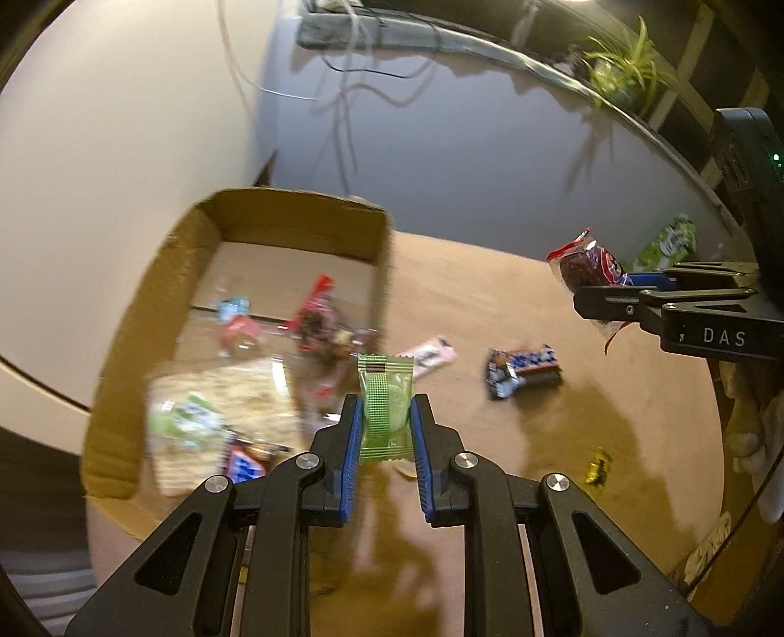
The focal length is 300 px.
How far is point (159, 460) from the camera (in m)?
0.130
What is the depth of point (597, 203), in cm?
62.2
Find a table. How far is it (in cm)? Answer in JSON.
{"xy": [514, 437], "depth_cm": 21.5}
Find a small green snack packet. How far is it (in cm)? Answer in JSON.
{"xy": [385, 405], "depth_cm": 12.1}
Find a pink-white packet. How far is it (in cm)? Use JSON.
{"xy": [428, 356], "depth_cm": 23.3}
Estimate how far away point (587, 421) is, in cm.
23.1
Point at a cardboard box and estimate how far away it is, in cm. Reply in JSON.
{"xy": [303, 211], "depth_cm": 23.1}
